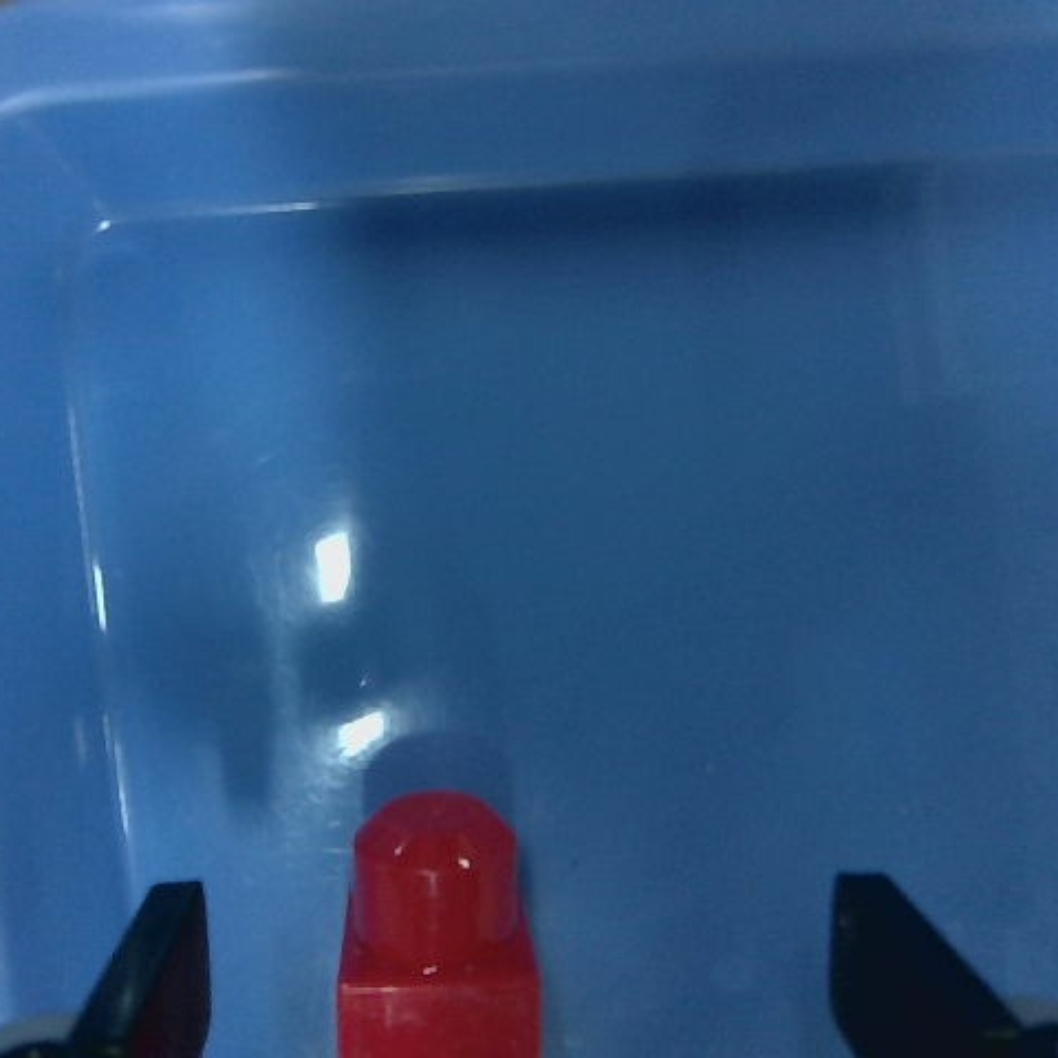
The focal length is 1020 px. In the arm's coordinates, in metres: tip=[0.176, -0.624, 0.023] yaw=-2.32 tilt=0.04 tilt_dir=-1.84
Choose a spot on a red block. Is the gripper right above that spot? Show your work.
Red block: pixel (439, 979)
Spot straight below the gripper: (512, 899)
Gap right in the picture: about -0.012 m
Gap up in the picture: about -0.009 m
Picture right, in the arm's axes = (cos(yaw), sin(yaw)) = (cos(-2.32), sin(-2.32)) = (-0.681, -0.732)
Picture up, in the arm's axes = (-sin(yaw), cos(yaw)) = (0.732, -0.681)
Move = gap right * picture right + gap up * picture up = -0.012 * (-0.681, -0.732) + (-0.009) * (0.732, -0.681) = (0.002, 0.015) m
Target = tip + move = (0.176, -0.624) + (0.002, 0.015) = (0.178, -0.609) m
Length of the move = sqrt(0.002^2 + 0.015^2) = 0.015 m
Lined up (within 0.02 m)? 0.015 < 0.02, so yes
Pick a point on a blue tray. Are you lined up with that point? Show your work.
Blue tray: pixel (587, 417)
Spot straight below the gripper: (512, 899)
Gap right in the picture: about 0.016 m
Gap up in the picture: about 0.075 m
Picture right, in the arm's axes = (cos(yaw), sin(yaw)) = (cos(-2.32), sin(-2.32)) = (-0.681, -0.732)
Picture up, in the arm's axes = (-sin(yaw), cos(yaw)) = (0.732, -0.681)
Move = gap right * picture right + gap up * picture up = 0.016 * (-0.681, -0.732) + 0.075 * (0.732, -0.681) = (0.044, -0.063) m
Target = tip + move = (0.176, -0.624) + (0.044, -0.063) = (0.220, -0.687) m
Length of the move = sqrt(0.044^2 + (-0.063)^2) = 0.077 m
Lined up (within 0.02 m)? 0.077 >= 0.02, so no
